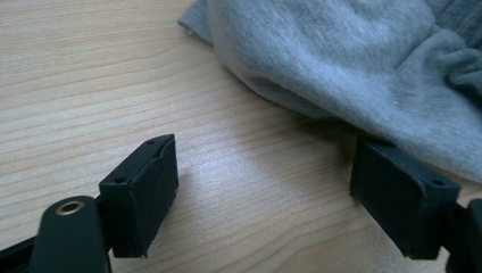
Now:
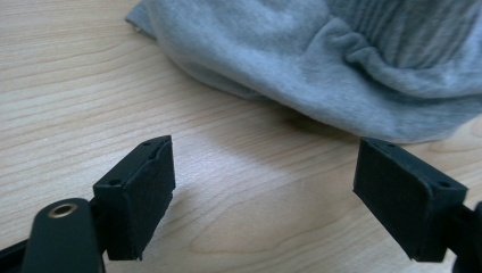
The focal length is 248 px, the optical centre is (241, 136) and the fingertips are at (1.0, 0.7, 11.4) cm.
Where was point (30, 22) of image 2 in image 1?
[81, 23]
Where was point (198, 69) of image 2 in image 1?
[264, 84]
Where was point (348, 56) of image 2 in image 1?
[456, 77]
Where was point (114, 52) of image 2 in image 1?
[165, 58]
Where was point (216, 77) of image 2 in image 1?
[283, 93]
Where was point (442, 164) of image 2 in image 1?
out of view
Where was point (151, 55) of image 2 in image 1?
[205, 62]
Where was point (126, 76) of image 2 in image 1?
[178, 86]
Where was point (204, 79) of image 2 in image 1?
[267, 94]
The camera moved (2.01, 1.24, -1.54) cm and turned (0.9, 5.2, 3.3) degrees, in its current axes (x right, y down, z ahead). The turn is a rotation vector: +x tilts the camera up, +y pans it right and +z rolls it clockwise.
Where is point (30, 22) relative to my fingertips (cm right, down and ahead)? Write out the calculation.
In image 1: (81, 23)
Lens distortion: small
With the camera's turn undone = (81, 23) rotated by (-0.9, -5.2, -3.3) degrees = (42, 31)
Parallax in x = 42 - 30 = 12 px
Pixels from centre = 42 - 241 = -199 px
Depth = (focal length * move right - pixels from centre * move ahead) / parallax = (248 * 2.01 - (-199) * (-1.54)) / 12 = (498.48 - 306.46) / 12 = 192.02 / 12 = 16.0 cm
Right of the camera ~ -13.8 cm
Down from the camera ~ -7.5 cm
From the fingertips = (right, down, depth) - fingertips = (-13.8, -7.5, 16.0) - (1.0, 0.7, 11.4) = (-14.8, -8.2, 4.6) cm
If I closed now, would that point be between the fingertips? no
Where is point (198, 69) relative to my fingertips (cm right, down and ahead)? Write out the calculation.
In image 1: (264, 84)
Lens distortion: small
With the camera's turn undone = (264, 84) rotated by (-0.9, -5.2, -3.3) degrees = (239, 88)
Parallax in x = 239 - 198 = 41 px
Pixels from centre = 239 - 241 = -2 px
Depth = (focal length * move right - pixels from centre * move ahead) / parallax = (248 * 2.01 - (-2) * (-1.54)) / 41 = (498.48 - 3.08) / 41 = 495.4 / 41 = 12.1 cm
Right of the camera = (x - centre x) * depth / focal length = (198 - 241) * 12.1 / 248 = -2.1 cm
Down from the camera = (y - centre y) * depth / focal length = (69 - 136) * 12.1 / 248 = -3.3 cm
From the fingertips = (right, down, depth) - fingertips = (-2.1, -3.3, 12.1) - (1.0, 0.7, 11.4) = (-3.1, -4.0, 0.7) cm
If I closed now, would that point be between the fingertips? no
